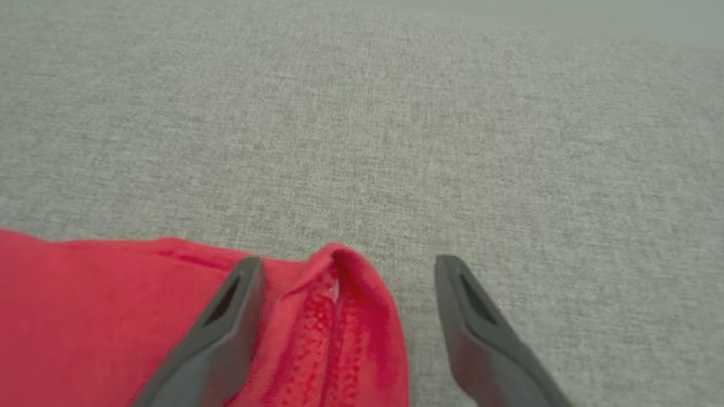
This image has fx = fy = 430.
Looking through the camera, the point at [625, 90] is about 19cm away.
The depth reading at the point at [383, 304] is 11cm.
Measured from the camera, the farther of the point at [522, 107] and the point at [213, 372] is the point at [522, 107].
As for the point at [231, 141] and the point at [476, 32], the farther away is the point at [476, 32].
